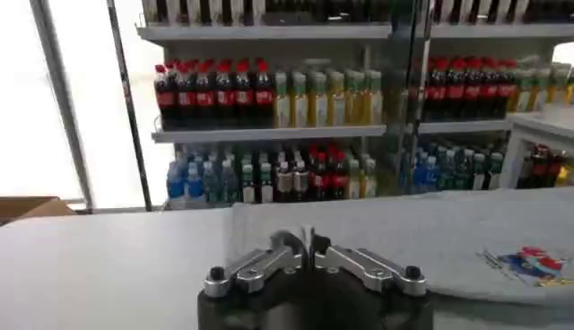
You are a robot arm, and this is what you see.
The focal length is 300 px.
Query: Estimate the distance from the camera to the spot at pixel (382, 55).
A: 65.7 in
B: 45.7 in
Result: B
Query: quick check: the spot at pixel (494, 49) or the spot at pixel (247, 202) closer to cam?
A: the spot at pixel (247, 202)
B: the spot at pixel (494, 49)
Result: A
Query: Measure how much further back the spot at pixel (272, 108) is relative to the spot at pixel (182, 236).
A: 30.8 in
B: 14.5 in
Result: A
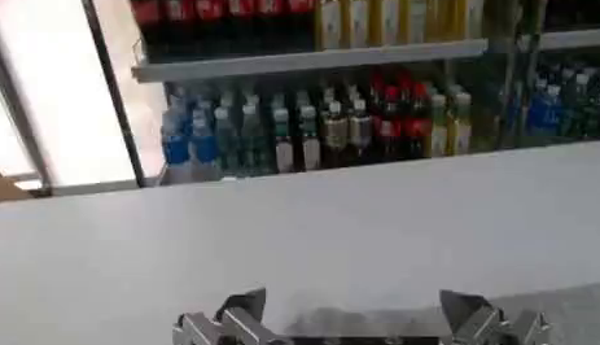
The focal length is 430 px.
Query: Estimate the distance from the camera to the spot at pixel (535, 110).
A: 109.0 in
B: 71.0 in
C: 167.1 in
D: 46.3 in
Result: D
Query: quick check: the spot at pixel (143, 74) or the spot at pixel (70, 110) closer to cam?
A: the spot at pixel (143, 74)
B: the spot at pixel (70, 110)
Result: A
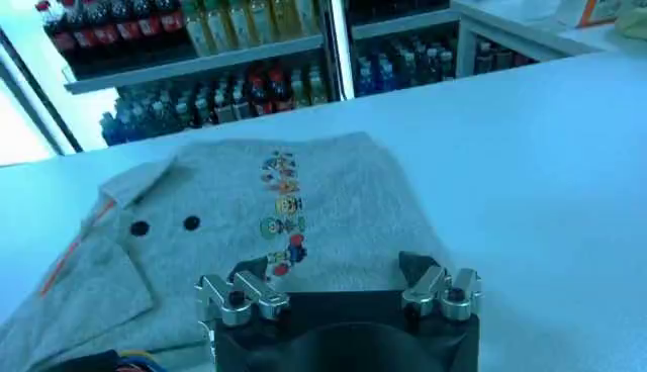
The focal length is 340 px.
Query: Estimate the distance from the camera to the spot at pixel (585, 214).
A: 9.1 in
B: 1.2 in
C: 2.4 in
D: 4.7 in
Result: A
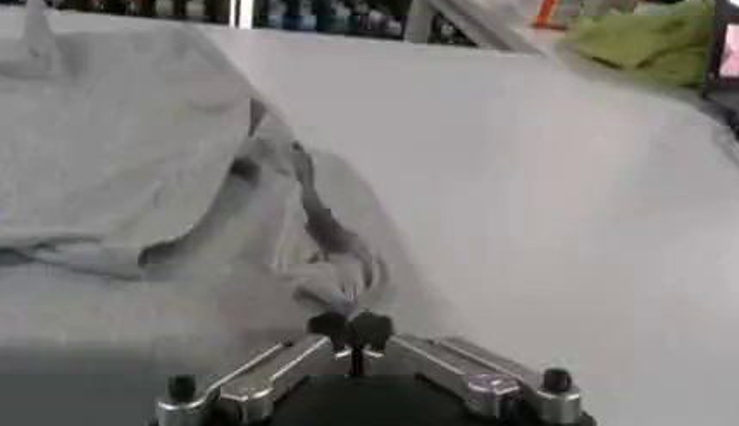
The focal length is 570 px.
Query: Estimate the distance from the camera to the spot at pixel (471, 114).
A: 31.1 in
B: 20.4 in
C: 13.3 in
D: 47.7 in
Result: B
